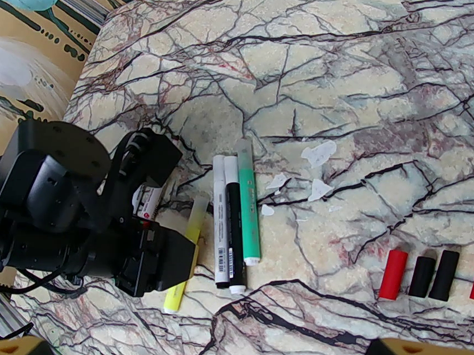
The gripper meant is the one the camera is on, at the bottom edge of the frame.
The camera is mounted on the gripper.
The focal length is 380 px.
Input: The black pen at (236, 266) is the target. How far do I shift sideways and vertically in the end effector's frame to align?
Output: Right 0.020 metres, down 0.163 metres
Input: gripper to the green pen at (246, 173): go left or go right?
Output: Right
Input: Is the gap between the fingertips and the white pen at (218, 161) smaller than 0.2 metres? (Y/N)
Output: N
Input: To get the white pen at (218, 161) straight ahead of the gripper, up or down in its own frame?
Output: Down
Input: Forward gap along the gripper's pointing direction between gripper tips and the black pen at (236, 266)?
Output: About 0.196 metres
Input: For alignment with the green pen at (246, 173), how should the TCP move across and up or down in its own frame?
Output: Right 0.031 metres, down 0.105 metres
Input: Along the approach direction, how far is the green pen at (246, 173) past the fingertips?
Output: About 0.270 metres
